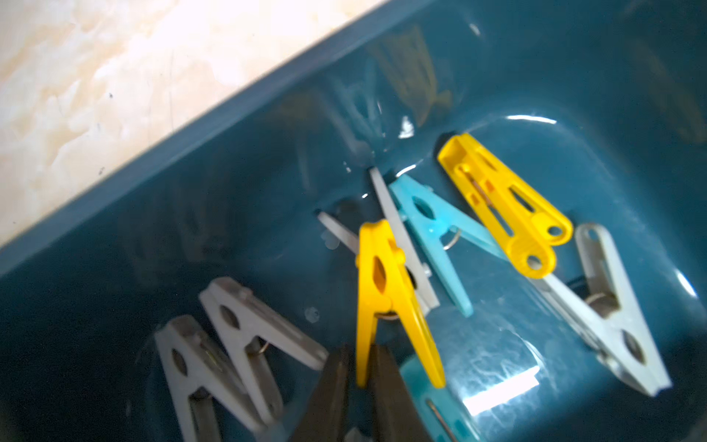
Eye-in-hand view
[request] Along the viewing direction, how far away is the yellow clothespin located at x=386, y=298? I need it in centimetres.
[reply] 8.9
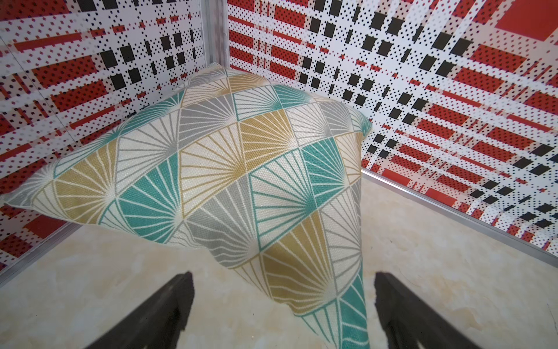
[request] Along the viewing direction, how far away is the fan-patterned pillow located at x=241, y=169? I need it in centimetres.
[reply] 20.8
